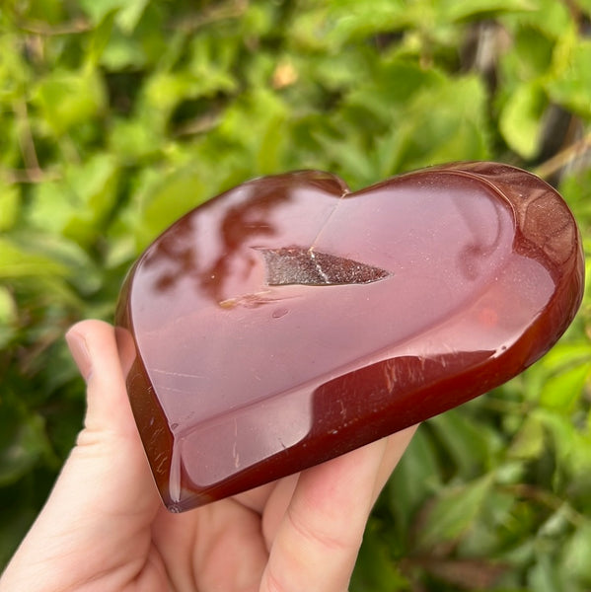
Guess the length of the polished stone heart at column 338, row 317. Round it. Reply in plain English.
0.11 metres, roughly.
What's the camera's distance to the polished stone heart at column 338, row 317? Round it. Reply in plain English.
Somewhere near 0.22 metres.
